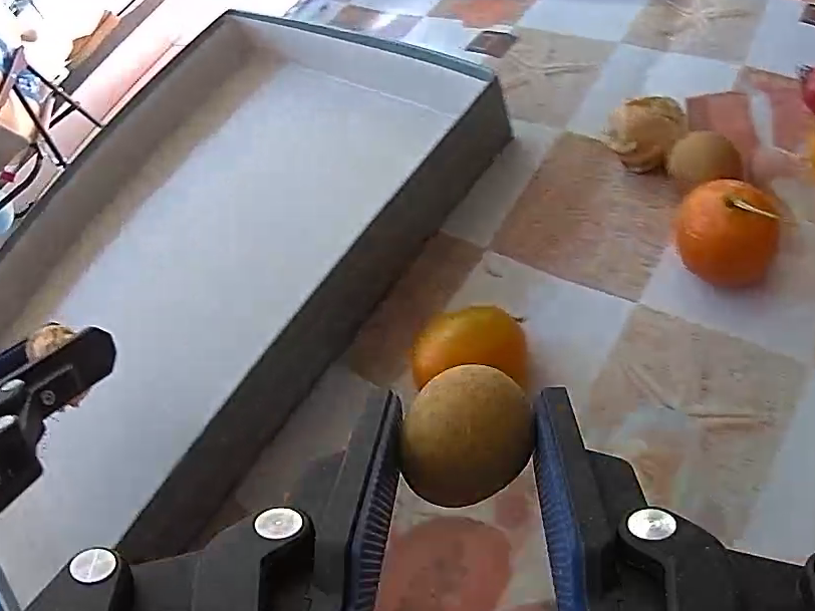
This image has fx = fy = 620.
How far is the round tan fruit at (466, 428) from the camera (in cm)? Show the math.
Real size: about 2.6 cm
Opposite edges: (466, 365), (466, 506)
Apparent size = 506 - 365 = 141 px
Depth = focal length * real size / apparent size = 620 * 2.6 / 141 = 11.4 cm
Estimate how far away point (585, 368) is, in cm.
19.6
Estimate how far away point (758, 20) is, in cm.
26.7
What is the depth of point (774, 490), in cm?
15.4
